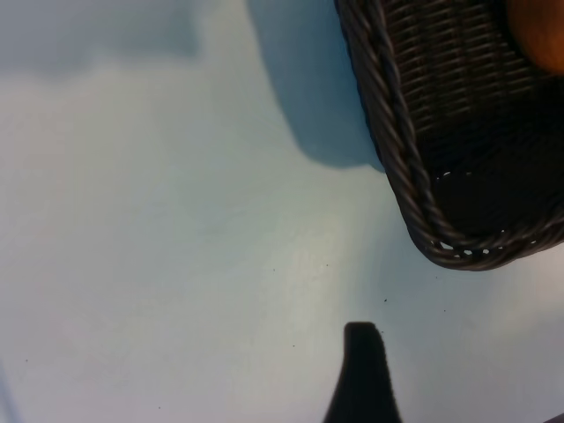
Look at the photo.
(1) How far is pixel 500,200 located from pixel 174,243, in millimeters?
Solution: 173 millimetres
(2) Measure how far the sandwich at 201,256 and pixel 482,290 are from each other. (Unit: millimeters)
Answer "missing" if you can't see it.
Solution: missing
(3) Estimate the real-world distance between pixel 5,171 and pixel 473,267. (Unit: millimeters)
Solution: 229 millimetres
(4) Where in the image do you see an orange, and how far from the camera (in millimeters)? Answer "missing" if you can't see it.
Solution: 538,30, 233 millimetres
